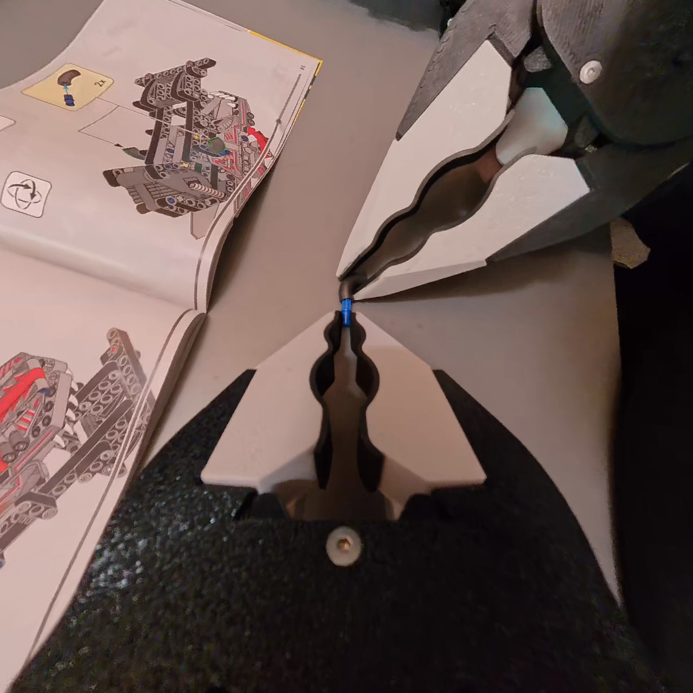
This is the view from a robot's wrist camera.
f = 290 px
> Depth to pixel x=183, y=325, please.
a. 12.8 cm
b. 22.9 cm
a
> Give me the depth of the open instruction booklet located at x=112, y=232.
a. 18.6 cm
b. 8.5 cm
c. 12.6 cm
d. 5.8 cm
c
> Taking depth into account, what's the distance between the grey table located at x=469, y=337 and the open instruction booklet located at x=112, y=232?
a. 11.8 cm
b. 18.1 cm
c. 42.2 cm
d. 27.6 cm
b
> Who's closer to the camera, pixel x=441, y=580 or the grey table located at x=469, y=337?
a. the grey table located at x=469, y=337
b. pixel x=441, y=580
b
